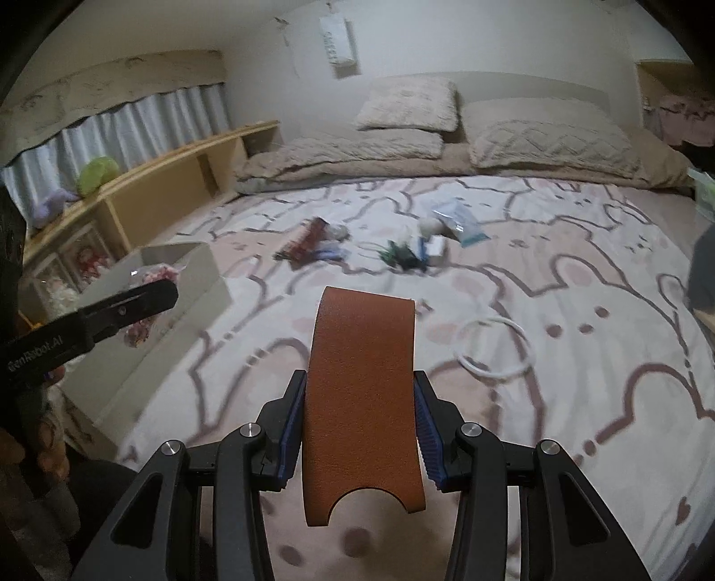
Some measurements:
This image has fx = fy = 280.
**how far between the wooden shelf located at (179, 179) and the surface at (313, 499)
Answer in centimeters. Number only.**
138

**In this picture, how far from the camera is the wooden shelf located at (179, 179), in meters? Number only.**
0.97

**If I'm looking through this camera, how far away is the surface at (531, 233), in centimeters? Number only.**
41

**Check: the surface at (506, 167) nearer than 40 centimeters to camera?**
No.

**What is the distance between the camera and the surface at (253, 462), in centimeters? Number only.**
7

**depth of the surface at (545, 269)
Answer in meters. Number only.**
0.33

